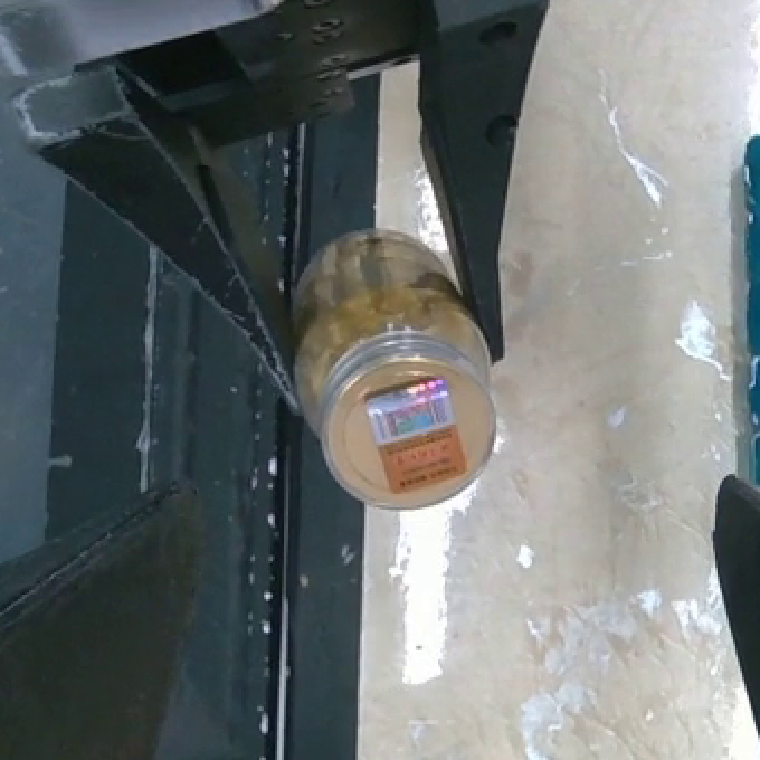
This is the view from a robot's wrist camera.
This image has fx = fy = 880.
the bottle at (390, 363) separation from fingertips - 5 centimetres
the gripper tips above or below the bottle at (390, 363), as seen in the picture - below
